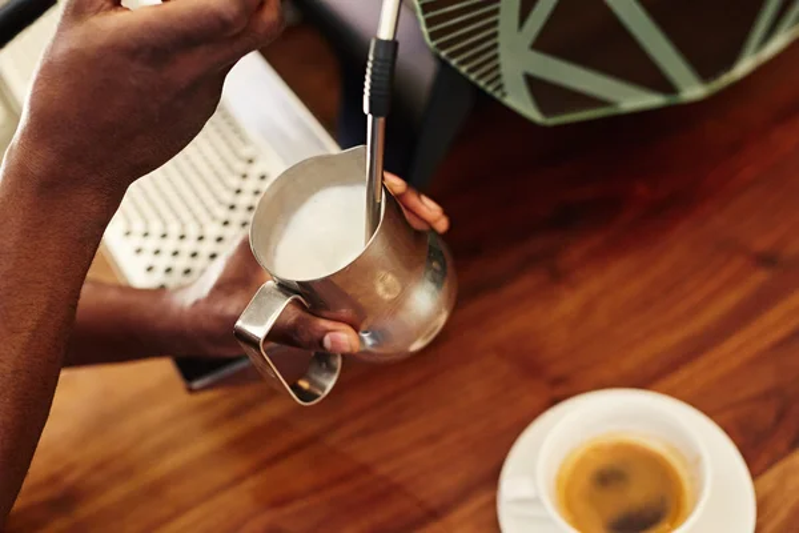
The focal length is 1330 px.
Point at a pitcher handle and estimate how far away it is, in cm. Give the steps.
Position in the image: (269, 367)
Endpoints: (251, 300), (321, 399)
Size in pixels = √((321 − 251)² + (399 − 300)²) = 121 px
Actual size ≈ 5.4 cm
Distance = focal length × actual size ÷ size in pixels = 1330 × 5.4 ÷ 121 = 59.4 cm
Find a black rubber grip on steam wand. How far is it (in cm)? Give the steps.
Position in the image: (380, 77)
Endpoints: (376, 116), (384, 40)
Size in pixels = √((384 − 376)² + (116 − 40)²) = 76 px
Actual size ≈ 3.2 cm
Distance = focal length × actual size ÷ size in pixels = 1330 × 3.2 ÷ 76 = 56.0 cm
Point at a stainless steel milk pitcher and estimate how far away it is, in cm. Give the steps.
Position in the image: (349, 293)
Endpoints: (309, 403), (362, 147)
Size in pixels = √((362 − 309)² + (403 − 147)²) = 261 px
Actual size ≈ 12.1 cm
Distance = focal length × actual size ÷ size in pixels = 1330 × 12.1 ÷ 261 = 61.7 cm
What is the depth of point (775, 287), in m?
0.734
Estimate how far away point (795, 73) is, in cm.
83.7
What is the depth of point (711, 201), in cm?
77.9
